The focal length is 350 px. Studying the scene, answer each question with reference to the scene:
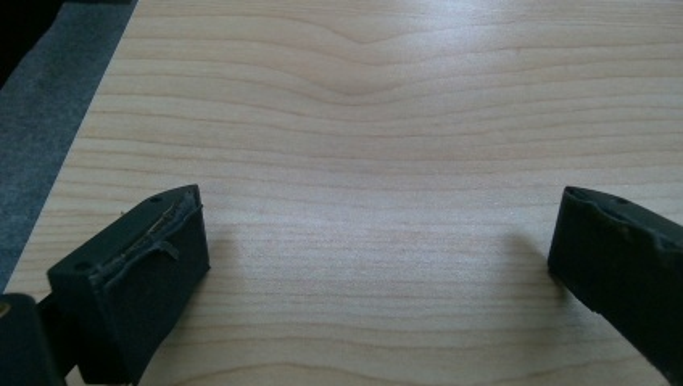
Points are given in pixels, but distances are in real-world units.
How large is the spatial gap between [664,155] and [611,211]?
6.5cm

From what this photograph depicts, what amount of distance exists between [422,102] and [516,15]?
0.058 meters

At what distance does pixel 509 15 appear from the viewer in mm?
135

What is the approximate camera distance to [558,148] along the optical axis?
0.110 m

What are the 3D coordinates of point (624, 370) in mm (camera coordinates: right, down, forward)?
(68, 43, 84)

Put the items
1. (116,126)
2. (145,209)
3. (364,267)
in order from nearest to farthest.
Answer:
(145,209)
(364,267)
(116,126)

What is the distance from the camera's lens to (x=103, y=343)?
0.191ft

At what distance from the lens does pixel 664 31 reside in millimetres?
130

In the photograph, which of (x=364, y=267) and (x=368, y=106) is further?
(x=368, y=106)

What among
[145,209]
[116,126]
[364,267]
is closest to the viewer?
[145,209]

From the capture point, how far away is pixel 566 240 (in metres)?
0.078

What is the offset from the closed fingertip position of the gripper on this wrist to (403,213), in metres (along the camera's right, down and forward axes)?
(0.008, 0.004, -0.009)

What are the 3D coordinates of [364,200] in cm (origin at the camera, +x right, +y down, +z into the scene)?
(0.7, 0.2, 10.4)

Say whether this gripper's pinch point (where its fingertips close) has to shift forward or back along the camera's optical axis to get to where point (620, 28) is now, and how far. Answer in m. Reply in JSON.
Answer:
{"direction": "forward", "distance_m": 0.020}

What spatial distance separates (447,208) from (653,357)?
0.054 metres

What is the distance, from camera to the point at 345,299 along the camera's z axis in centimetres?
9.3

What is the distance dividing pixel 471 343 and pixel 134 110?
127mm

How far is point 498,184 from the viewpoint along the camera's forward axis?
4.15 inches

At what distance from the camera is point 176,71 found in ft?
0.412

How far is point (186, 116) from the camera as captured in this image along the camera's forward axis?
0.385ft

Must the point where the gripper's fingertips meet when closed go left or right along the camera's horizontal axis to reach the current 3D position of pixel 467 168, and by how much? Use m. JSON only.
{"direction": "right", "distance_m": 0.029}

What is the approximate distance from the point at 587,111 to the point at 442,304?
0.272 feet

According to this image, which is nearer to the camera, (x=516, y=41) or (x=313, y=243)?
(x=313, y=243)

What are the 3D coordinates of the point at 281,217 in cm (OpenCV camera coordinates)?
(-1.8, 0.7, 10.2)

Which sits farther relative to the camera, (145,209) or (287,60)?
(287,60)

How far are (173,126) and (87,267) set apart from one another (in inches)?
2.77

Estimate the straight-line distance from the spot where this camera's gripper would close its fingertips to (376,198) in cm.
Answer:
0.7
